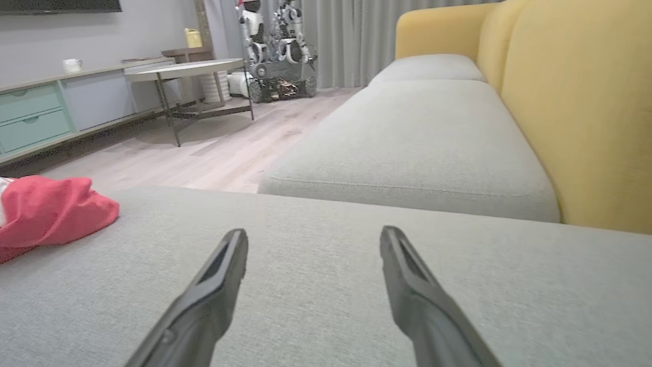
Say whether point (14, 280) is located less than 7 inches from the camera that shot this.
no
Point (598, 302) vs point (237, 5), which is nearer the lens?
point (598, 302)
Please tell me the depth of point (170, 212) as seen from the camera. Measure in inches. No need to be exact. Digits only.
18
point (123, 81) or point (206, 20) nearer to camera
point (123, 81)
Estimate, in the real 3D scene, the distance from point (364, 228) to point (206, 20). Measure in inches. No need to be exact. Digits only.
141
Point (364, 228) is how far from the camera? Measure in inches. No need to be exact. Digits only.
15
